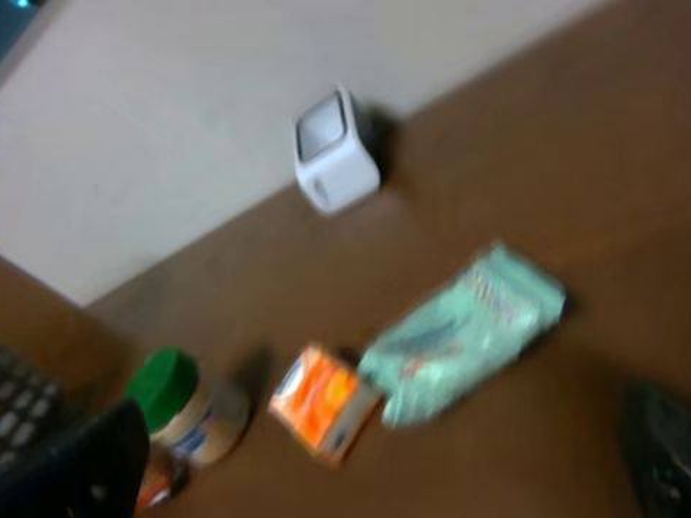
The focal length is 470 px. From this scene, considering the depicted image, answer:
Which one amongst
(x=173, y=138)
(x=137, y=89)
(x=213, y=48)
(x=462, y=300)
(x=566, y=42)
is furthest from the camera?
(x=173, y=138)

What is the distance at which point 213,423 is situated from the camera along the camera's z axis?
371 millimetres

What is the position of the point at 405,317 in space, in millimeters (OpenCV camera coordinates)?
(46, 44, 353)

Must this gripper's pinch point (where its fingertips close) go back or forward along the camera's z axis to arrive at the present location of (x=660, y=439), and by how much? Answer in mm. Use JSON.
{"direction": "back", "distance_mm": 17}

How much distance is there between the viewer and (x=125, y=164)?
0.74m

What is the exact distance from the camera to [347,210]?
0.53 m

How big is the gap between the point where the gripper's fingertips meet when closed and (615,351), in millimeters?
193

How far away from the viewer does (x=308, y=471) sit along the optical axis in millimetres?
315

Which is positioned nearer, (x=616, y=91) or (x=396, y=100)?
(x=616, y=91)

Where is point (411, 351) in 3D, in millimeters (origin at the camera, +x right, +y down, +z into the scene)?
(40, 56, 280)

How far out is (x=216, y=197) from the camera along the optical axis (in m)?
0.75

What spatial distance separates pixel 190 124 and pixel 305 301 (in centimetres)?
35.6

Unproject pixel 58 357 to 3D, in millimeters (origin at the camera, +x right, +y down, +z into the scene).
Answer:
(-528, 182, 885)

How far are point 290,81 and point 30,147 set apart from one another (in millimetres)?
459

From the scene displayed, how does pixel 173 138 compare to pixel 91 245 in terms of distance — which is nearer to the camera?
pixel 173 138

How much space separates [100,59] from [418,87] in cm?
41.7

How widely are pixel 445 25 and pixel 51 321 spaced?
956mm

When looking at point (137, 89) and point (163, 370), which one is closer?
point (163, 370)

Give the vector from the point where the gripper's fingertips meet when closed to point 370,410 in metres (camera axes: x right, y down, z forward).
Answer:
(0.012, 0.066, 0.214)

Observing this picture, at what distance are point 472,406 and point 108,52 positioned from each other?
2.040 ft

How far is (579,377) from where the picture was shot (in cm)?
23.7

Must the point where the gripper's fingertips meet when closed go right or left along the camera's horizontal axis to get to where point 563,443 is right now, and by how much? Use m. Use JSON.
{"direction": "right", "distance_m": 0.101}

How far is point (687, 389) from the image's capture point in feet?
0.66

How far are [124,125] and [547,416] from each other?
0.68 metres

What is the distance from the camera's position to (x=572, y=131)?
0.37m

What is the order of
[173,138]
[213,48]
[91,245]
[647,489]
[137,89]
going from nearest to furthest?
[647,489], [213,48], [137,89], [173,138], [91,245]

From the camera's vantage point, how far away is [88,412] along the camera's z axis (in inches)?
24.45
